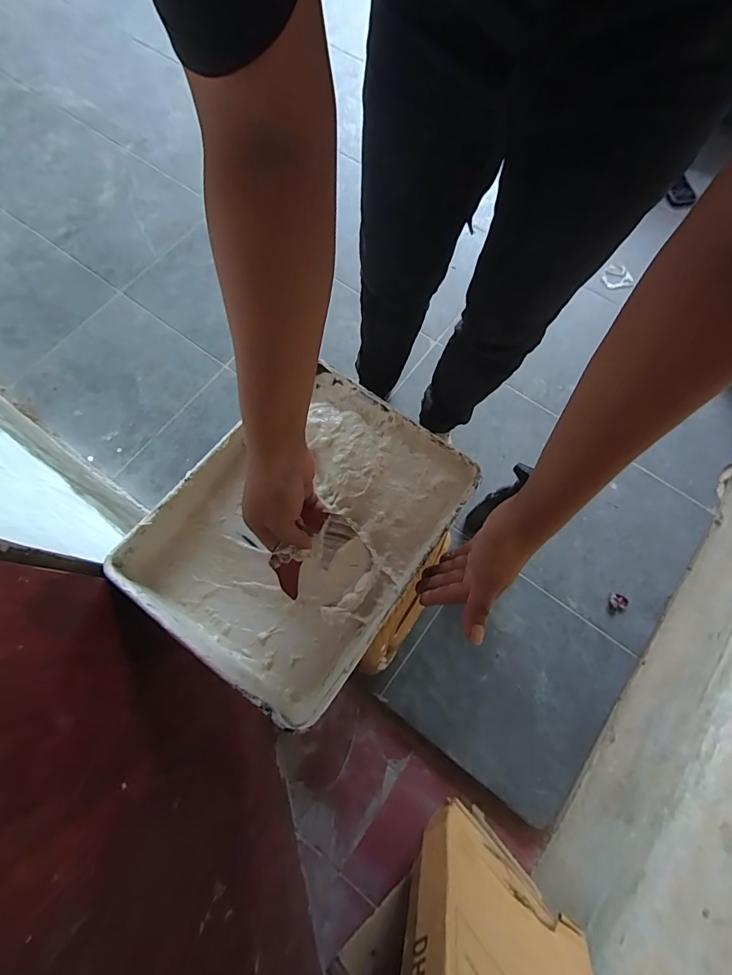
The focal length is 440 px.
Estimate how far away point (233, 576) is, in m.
0.48
